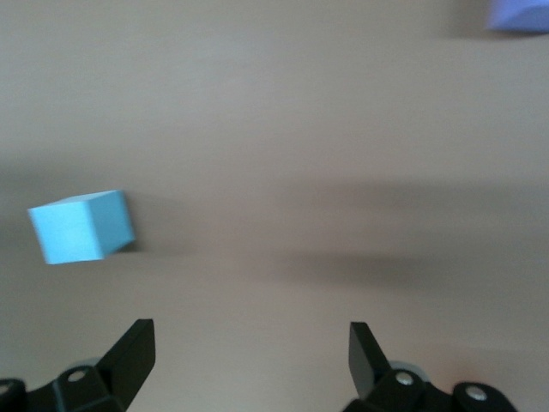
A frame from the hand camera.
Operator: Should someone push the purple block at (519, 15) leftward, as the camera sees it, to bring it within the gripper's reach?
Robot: Yes
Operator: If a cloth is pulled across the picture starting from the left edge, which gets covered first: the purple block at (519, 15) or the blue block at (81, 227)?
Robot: The blue block
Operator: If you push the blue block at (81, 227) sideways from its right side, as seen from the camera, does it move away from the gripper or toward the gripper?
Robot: Away from the gripper
